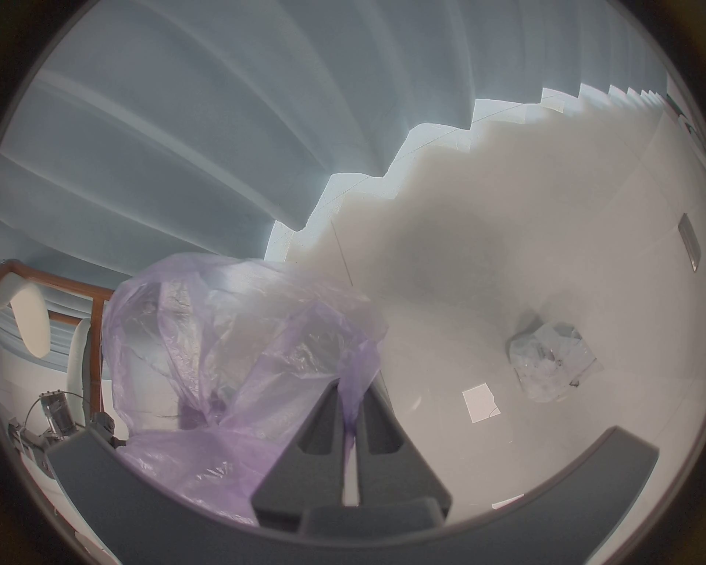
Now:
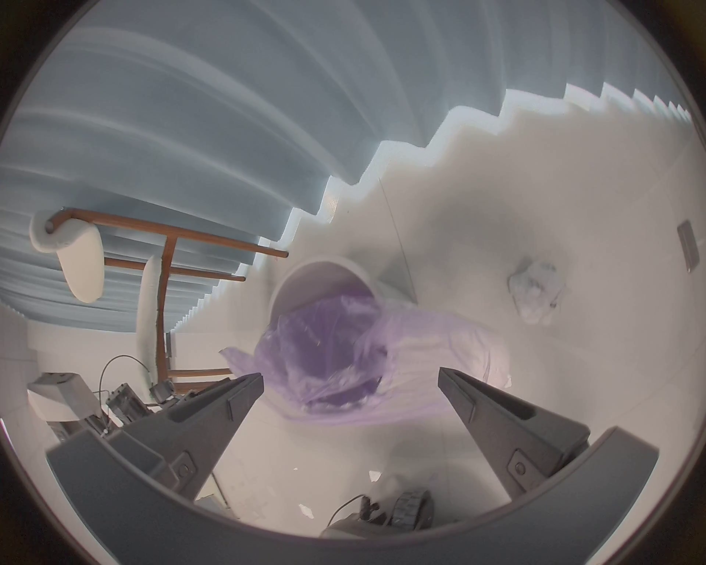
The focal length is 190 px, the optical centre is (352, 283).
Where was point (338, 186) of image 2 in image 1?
[285, 231]
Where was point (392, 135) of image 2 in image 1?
[343, 167]
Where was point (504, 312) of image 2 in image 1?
[503, 388]
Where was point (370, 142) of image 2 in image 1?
[316, 178]
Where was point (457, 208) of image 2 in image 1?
[430, 251]
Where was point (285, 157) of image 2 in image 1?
[214, 202]
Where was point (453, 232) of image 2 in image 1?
[427, 285]
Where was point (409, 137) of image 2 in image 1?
[363, 166]
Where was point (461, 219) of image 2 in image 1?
[436, 266]
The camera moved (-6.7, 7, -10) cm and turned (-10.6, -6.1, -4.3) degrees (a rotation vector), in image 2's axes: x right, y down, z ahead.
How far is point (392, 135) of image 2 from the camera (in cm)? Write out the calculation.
In image 1: (343, 167)
Lens distortion: too large to triangulate
Depth ≈ 40.5 cm
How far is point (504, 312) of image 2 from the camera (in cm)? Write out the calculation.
In image 1: (503, 388)
Lens distortion: too large to triangulate
Depth ≈ 30.3 cm
